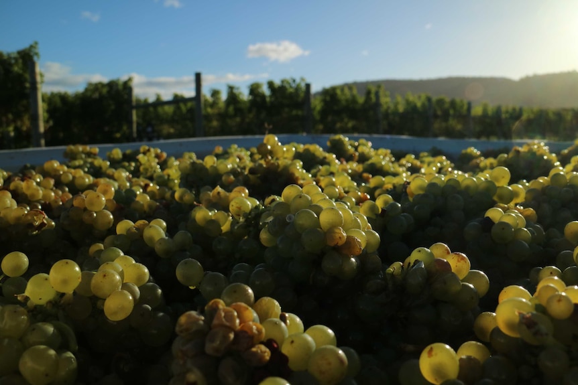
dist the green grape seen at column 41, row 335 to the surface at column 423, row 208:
6.6 in
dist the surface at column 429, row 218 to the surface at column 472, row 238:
0.9 in
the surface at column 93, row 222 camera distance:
12.1 in
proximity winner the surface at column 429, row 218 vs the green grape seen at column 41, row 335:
The green grape seen at column 41, row 335
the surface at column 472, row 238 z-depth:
11.3 in
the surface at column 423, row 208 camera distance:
11.8 in
